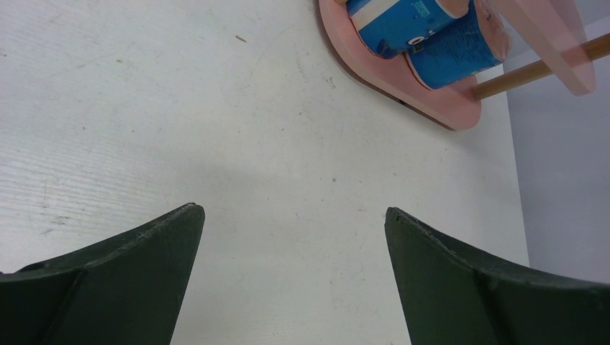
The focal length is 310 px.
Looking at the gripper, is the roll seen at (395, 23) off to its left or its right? Looks like right.
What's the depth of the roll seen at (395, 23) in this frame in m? Depth: 0.367 m.
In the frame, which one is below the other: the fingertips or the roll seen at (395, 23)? The fingertips appear below the roll seen at (395, 23) in the frame.
